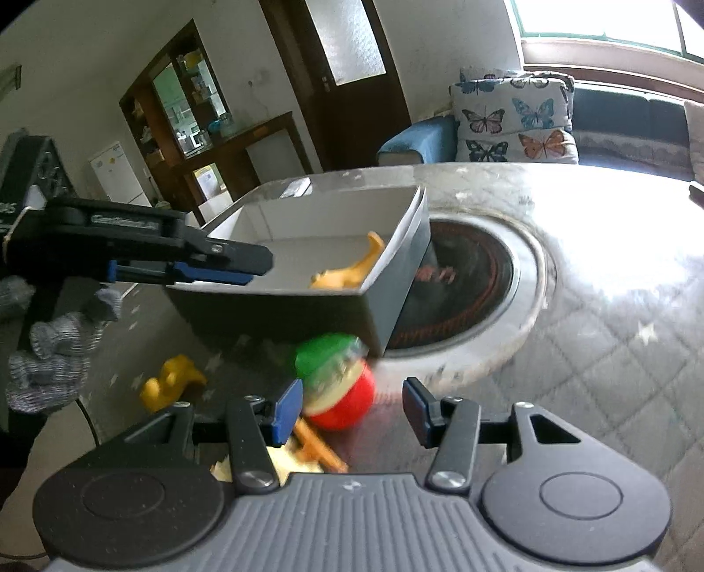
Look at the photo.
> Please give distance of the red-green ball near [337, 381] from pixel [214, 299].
17.3 cm
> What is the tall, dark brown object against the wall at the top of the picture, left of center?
It is a brown door with a frosted glass panel.
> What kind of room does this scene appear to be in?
A living room
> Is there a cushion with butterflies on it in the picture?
Yes, there is.
